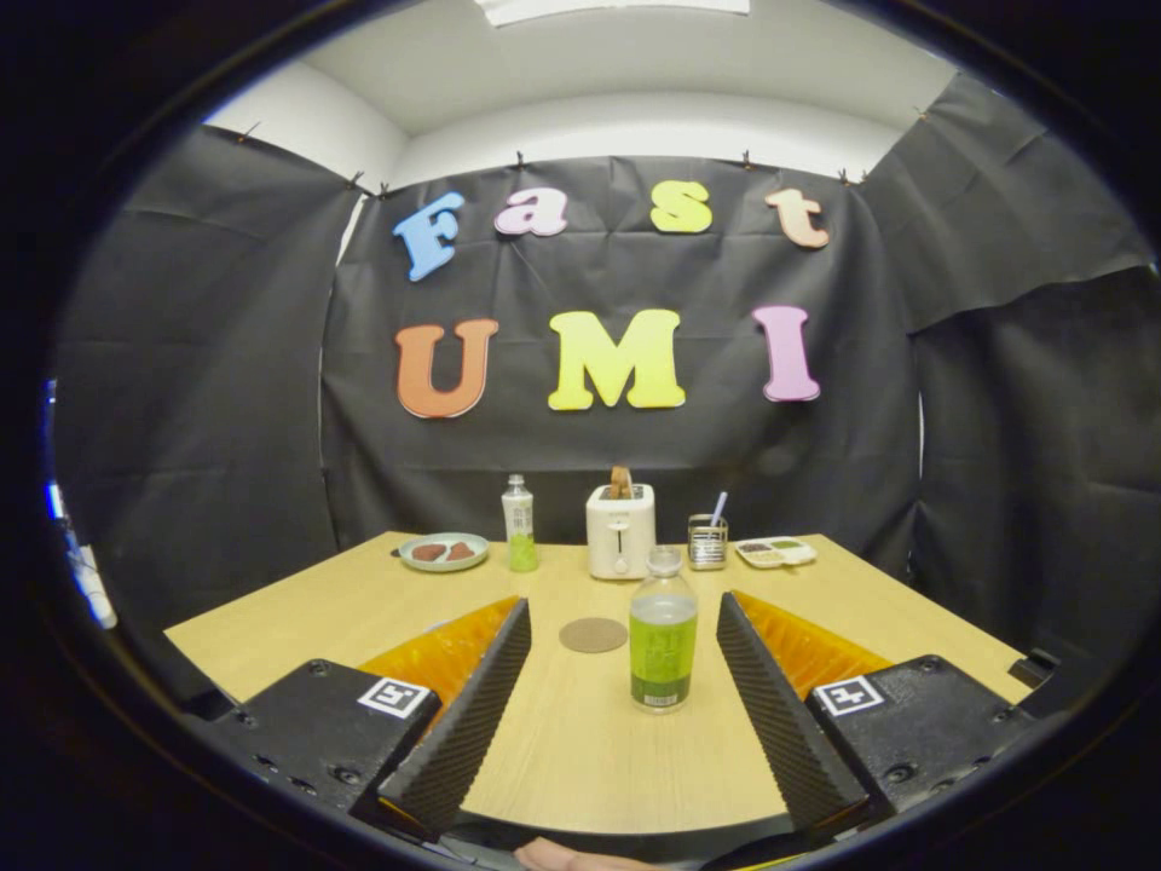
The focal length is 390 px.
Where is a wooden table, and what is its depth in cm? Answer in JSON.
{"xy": [327, 617], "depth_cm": 38.9}
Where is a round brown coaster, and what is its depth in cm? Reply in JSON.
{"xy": [593, 634], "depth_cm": 46.5}
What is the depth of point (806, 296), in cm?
97.0
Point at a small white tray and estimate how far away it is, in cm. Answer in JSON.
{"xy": [774, 552], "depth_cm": 71.2}
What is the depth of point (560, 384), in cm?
97.4
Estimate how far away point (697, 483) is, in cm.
95.9
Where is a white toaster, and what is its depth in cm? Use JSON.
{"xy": [621, 530], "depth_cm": 66.8}
